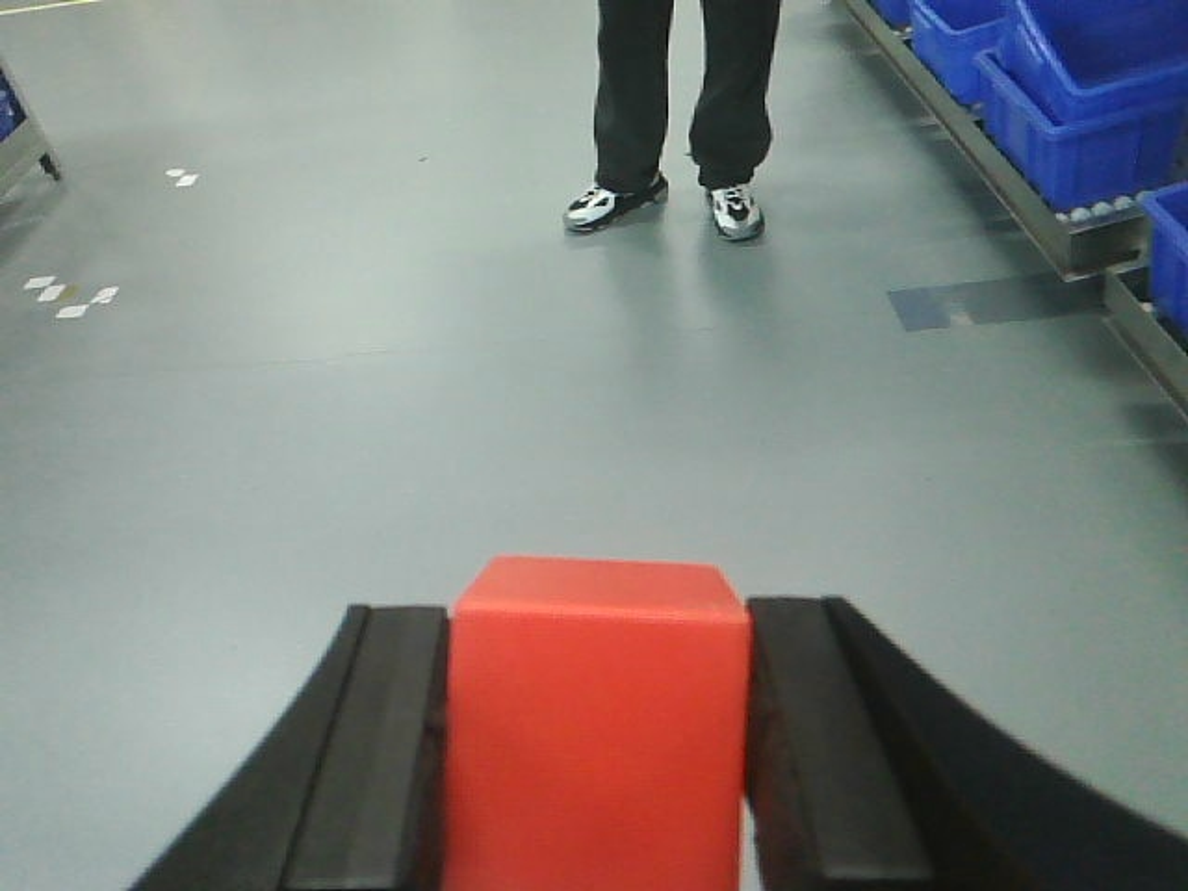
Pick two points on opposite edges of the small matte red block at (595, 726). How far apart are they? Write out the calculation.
Real size ~ 3.5 cm
Edge pixels: (447, 722), (742, 731)
Size in the image = sqrt((742 - 447)**2 + (731 - 722)**2) = 295 px
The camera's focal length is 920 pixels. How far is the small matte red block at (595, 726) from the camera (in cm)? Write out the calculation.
Depth = focal length * real size / size in the image = 920 * 3.5 / 295 = 10.9 cm
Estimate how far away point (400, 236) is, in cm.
220.8
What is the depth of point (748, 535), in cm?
138.2
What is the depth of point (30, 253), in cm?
237.1
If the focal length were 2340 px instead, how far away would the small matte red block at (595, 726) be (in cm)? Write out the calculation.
Depth = focal length * real size / size in the image = 2340 * 3.5 / 295 = 27.8 cm
